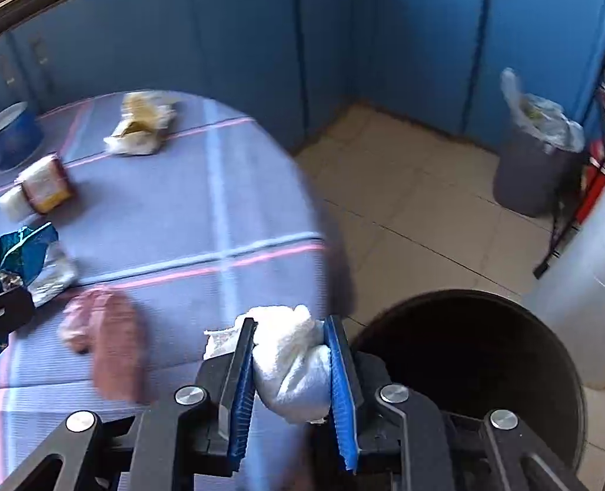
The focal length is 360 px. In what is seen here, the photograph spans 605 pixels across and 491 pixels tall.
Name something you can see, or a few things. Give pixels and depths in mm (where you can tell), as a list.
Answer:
- black bin [468, 354]
- white tissue wad [291, 354]: 105 mm

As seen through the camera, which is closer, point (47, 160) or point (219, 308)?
point (219, 308)

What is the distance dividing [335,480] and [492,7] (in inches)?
46.99

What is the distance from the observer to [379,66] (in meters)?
1.219

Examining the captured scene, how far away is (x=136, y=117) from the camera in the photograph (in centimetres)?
29.8

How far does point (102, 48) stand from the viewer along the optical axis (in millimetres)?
502

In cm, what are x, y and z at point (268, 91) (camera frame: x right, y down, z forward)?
(-9.5, -43.4, 95.2)

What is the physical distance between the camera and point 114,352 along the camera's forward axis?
172mm

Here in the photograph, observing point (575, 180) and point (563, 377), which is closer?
point (563, 377)

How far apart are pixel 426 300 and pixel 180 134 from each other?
0.870 feet

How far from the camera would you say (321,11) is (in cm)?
94.4

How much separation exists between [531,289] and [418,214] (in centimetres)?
40.6

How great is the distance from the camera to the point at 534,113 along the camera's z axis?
0.841 m

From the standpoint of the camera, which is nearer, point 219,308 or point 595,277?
point 219,308

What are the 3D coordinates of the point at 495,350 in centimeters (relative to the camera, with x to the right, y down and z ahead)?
(18.3, 10.0, 29.7)

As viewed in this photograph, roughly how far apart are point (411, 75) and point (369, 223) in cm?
60.0

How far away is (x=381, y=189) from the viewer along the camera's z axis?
1117 mm

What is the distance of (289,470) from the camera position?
15.1 centimetres
